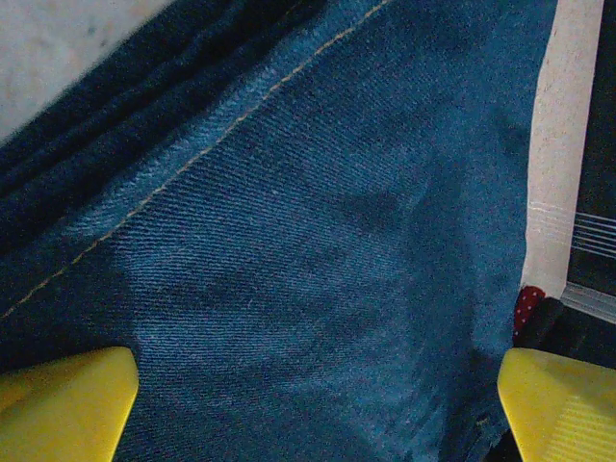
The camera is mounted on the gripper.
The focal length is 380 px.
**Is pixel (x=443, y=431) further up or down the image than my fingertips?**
down

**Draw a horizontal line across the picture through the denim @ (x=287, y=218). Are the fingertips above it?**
no

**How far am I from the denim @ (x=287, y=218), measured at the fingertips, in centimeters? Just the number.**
4.4

